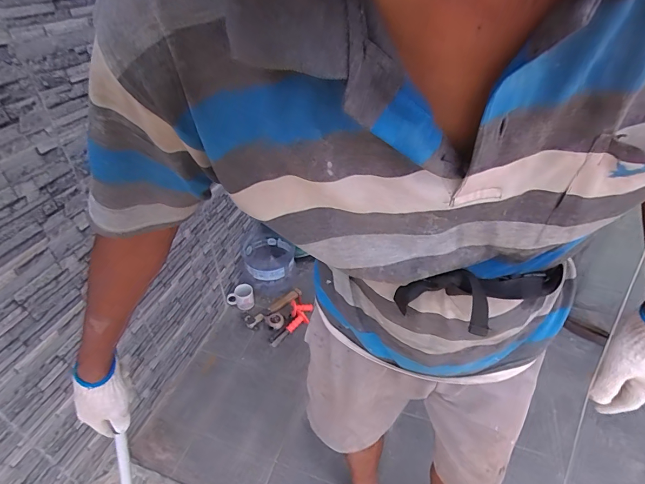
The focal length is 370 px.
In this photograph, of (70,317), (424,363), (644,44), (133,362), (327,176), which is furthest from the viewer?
(133,362)

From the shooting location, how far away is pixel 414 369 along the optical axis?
1.661 feet

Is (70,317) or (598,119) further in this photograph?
(70,317)

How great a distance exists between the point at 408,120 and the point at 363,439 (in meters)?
0.750

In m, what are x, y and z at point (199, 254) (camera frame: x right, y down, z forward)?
(-0.461, 0.047, 1.374)

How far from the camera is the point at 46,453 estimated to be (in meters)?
0.871

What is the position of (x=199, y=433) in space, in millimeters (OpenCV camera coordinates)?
(-412, 645, 1224)

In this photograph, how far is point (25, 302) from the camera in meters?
0.767

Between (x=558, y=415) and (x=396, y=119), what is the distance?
4.661ft

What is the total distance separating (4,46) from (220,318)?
114.6cm

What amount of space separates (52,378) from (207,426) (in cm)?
55.6

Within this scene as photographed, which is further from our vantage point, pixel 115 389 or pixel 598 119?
pixel 115 389

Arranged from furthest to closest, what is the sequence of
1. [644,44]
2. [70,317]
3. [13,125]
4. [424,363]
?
[70,317]
[13,125]
[424,363]
[644,44]

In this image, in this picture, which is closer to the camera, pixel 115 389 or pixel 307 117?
pixel 307 117

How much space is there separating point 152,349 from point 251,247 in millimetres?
669

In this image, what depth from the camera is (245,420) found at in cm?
127.1

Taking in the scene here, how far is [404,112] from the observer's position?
0.651 feet

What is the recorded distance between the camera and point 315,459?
116.6 centimetres

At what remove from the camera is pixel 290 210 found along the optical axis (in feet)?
1.046

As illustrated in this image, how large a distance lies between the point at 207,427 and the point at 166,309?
0.429 metres

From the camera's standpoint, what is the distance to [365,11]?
17.3 centimetres

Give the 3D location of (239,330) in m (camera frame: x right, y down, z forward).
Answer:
(-0.352, 0.376, 1.556)

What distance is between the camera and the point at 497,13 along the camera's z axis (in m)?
0.172
